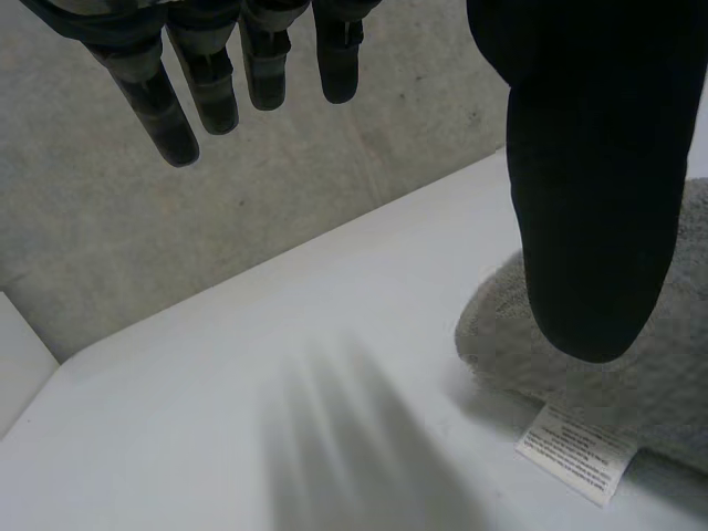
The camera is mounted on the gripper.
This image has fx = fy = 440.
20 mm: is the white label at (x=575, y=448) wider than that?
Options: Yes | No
Yes

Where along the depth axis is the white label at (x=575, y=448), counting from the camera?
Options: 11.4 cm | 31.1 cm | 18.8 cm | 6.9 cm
18.8 cm

